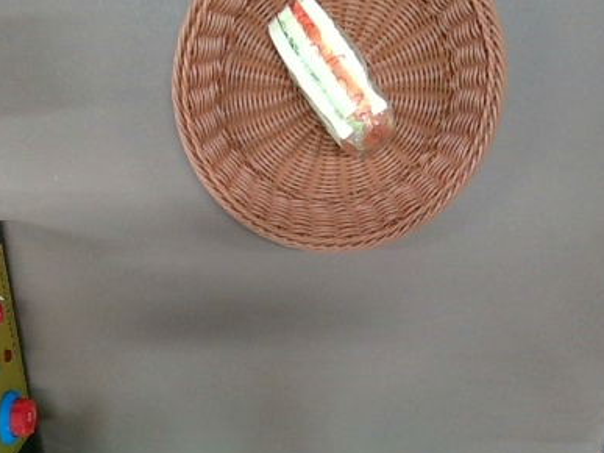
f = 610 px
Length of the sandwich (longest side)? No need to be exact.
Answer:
145 millimeters
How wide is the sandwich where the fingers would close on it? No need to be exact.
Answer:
55 millimeters
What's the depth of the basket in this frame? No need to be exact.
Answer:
586 millimeters
